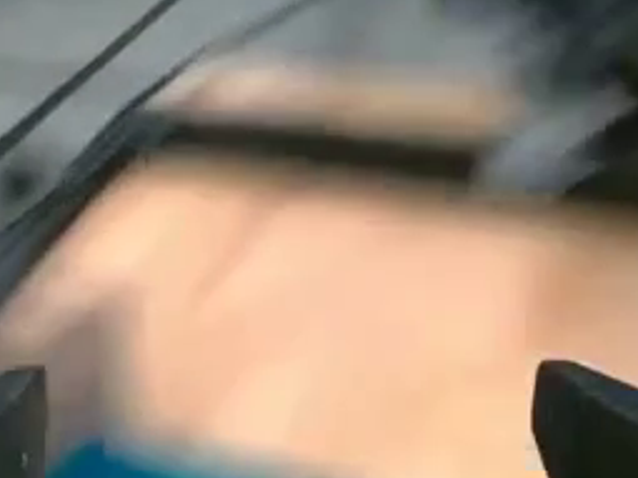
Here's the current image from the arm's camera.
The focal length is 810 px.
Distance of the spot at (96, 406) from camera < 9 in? No.
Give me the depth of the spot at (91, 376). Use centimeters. Looks like 34.7 cm.
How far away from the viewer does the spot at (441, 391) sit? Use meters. The depth is 0.438 m.
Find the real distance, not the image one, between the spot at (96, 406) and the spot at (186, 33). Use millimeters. 2818 mm
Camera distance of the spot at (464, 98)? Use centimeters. Depth: 69.1 cm.
